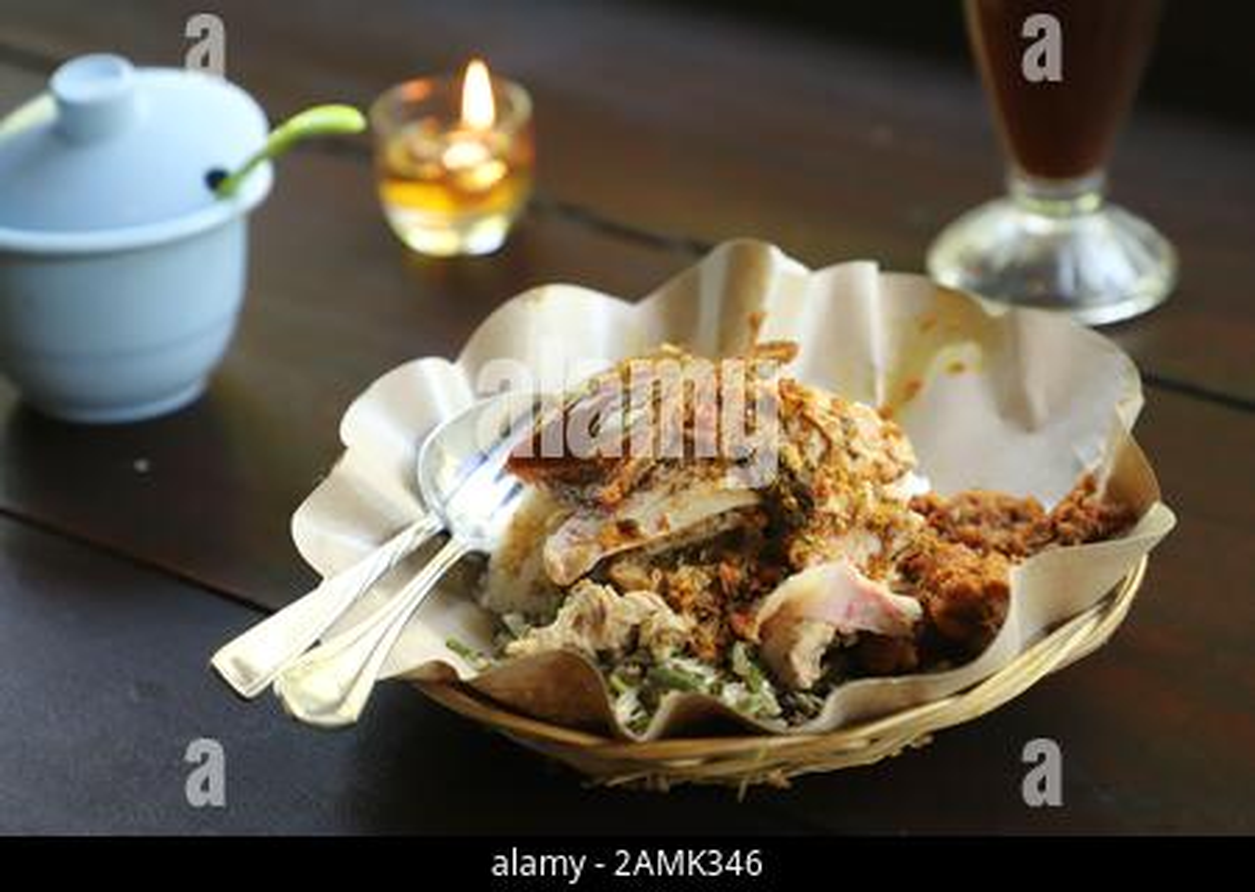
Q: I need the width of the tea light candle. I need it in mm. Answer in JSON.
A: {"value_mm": 58}
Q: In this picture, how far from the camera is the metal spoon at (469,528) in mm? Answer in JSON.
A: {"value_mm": 862}
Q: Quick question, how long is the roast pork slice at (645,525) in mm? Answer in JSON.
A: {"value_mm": 62}
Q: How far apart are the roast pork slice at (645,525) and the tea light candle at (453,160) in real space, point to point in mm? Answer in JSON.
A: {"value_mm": 315}
